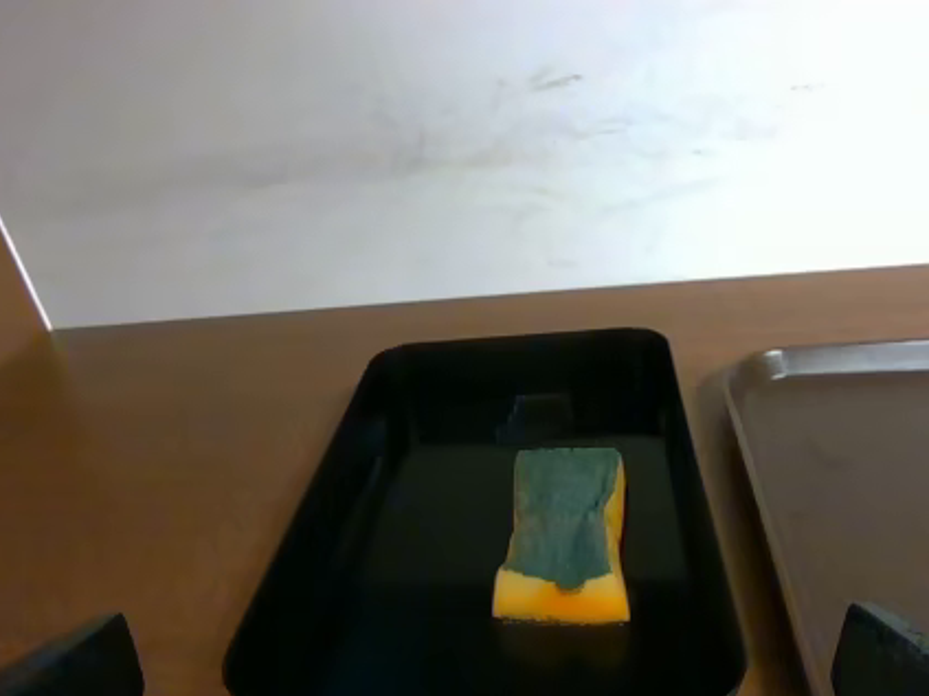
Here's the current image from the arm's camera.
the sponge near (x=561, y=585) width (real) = 4.8 cm
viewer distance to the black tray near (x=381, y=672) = 29.9 cm
